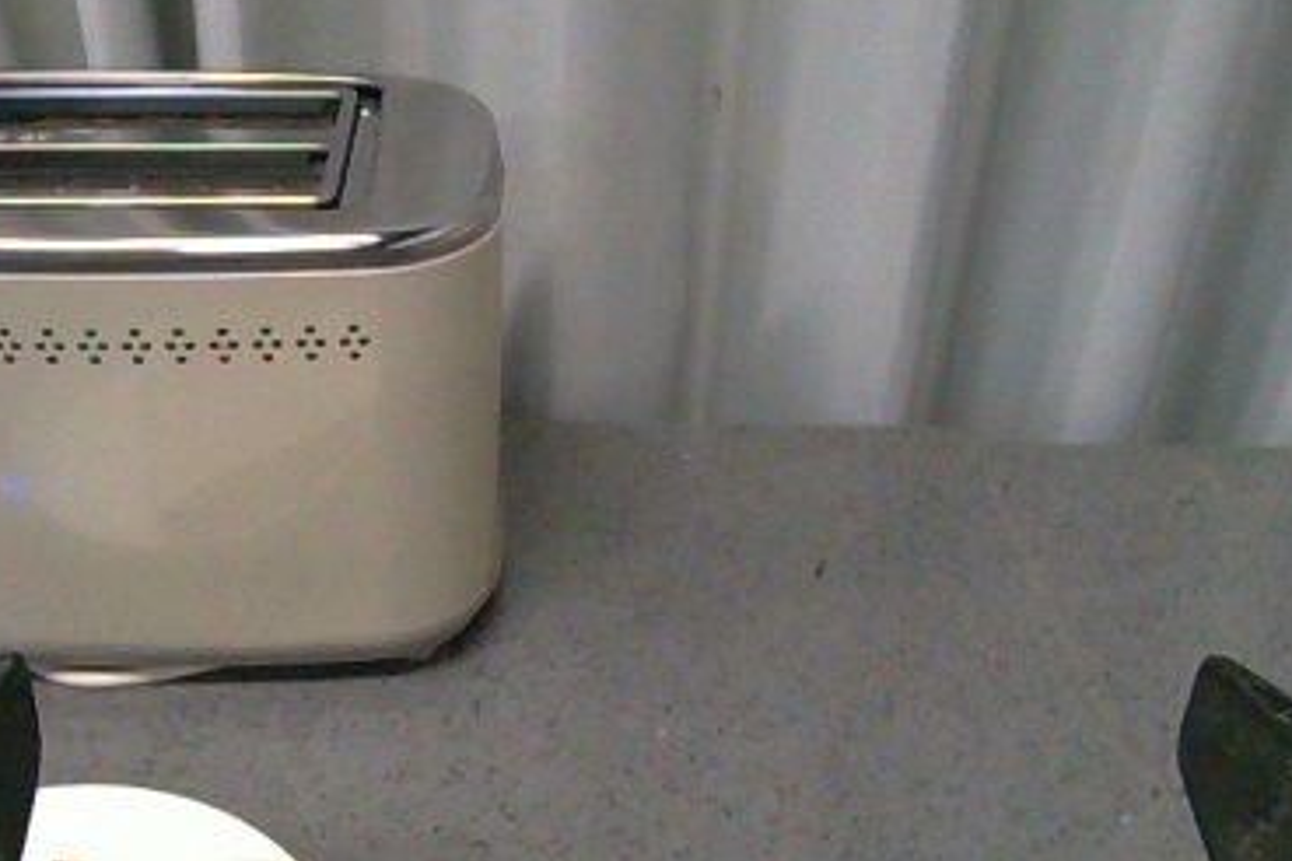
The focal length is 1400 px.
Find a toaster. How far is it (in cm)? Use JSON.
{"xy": [127, 348], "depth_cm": 42.7}
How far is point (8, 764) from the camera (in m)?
0.09
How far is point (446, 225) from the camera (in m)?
0.42
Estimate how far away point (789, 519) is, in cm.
59.4
